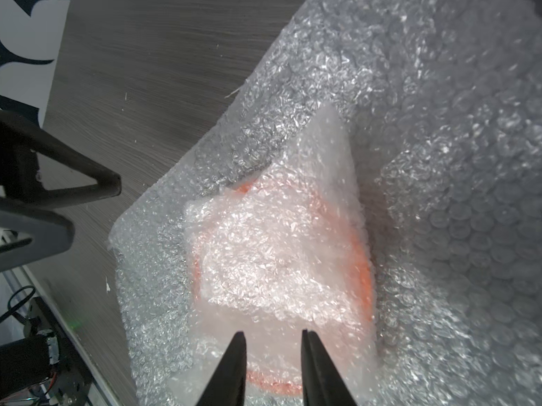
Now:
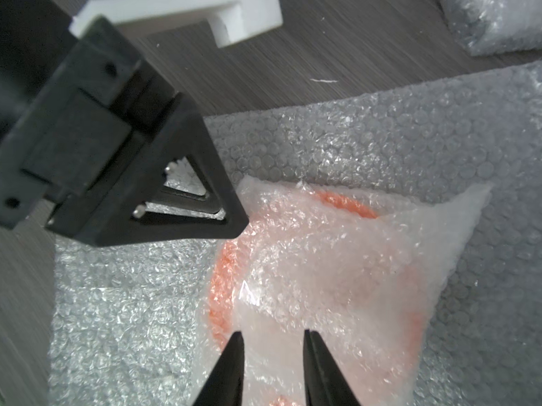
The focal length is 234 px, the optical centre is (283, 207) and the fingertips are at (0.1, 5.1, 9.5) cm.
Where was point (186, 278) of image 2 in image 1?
[189, 295]
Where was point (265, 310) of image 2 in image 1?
[226, 302]
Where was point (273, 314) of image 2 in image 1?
[232, 303]
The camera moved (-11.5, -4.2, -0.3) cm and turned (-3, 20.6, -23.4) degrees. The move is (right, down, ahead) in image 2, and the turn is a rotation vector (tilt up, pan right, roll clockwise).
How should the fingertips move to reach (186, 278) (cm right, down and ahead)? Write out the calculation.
Same point in image 1: (189, 295)
Lens distortion: small
Without the rotation = (189, 295) rotated by (3, -20.6, 23.4) degrees = (37, 228)
Parallax in x = 37 - 186 = -149 px
Pixels from centre = 37 - 283 = -246 px
Depth = (focal length · move right - pixels from centre · move ahead) / parallax = (234 · (-11.5) - (-246) · (-0.3)) / (-149) = (-2691 - 73.8) / (-149) = -2764.8 / (-149) = 18.6 cm
Right of the camera ≈ -7.6 cm
Down from the camera ≈ 5.2 cm
From the fingertips = (right, down, depth) - fingertips = (-7.6, 5.2, 18.6) - (0.1, 5.1, 9.5) = (-7.7, 0.1, 9.1) cm
If I closed now, would that point be between the fingertips? no
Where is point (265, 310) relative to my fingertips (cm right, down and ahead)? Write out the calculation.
Same point in image 1: (226, 302)
Lens distortion: small
Without the rotation = (226, 302) rotated by (3, -20.6, 23.4) degrees = (88, 251)
Parallax in x = 88 - 265 = -177 px
Pixels from centre = 88 - 283 = -195 px
Depth = (focal length · move right - pixels from centre · move ahead) / parallax = (234 · (-11.5) - (-195) · (-0.3)) / (-177) = (-2691 - 58.5) / (-177) = -2749.5 / (-177) = 15.5 cm
Right of the camera ≈ -1.2 cm
Down from the camera ≈ 6.3 cm
From the fingertips = (right, down, depth) - fingertips = (-1.2, 6.3, 15.5) - (0.1, 5.1, 9.5) = (-1.3, 1.2, 6.0) cm
If I closed now, would that point be between the fingertips? no
